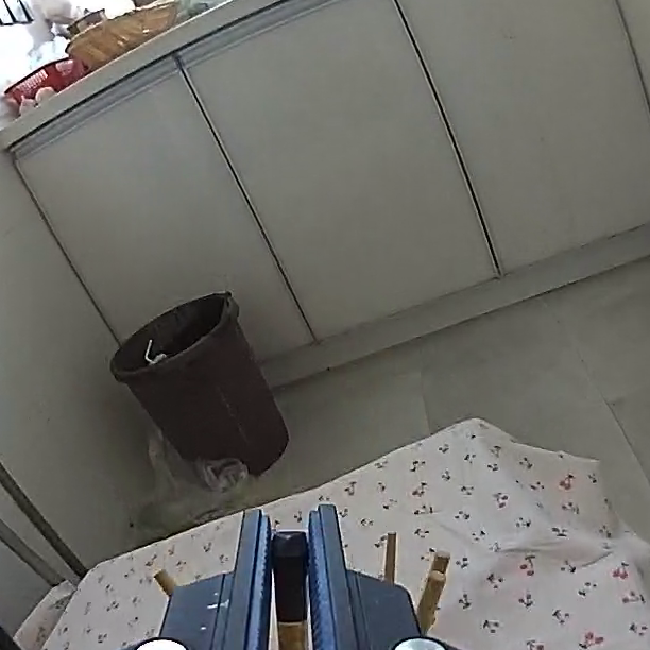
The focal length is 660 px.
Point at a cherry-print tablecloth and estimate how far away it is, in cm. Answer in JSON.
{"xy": [526, 592], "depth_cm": 46.0}
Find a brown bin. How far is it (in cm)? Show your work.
Location: (202, 385)
Edges: (149, 418), (261, 372)
Size in pixels = √((261 - 149)² + (418 - 372)²) = 121 px
Actual size ≈ 22.0 cm
Distance from the camera = focal length · actual size / size in pixels = 660 · 22.0 / 121 = 120.0 cm
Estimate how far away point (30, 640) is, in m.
0.671
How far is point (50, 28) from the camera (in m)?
1.510
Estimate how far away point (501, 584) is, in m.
0.472
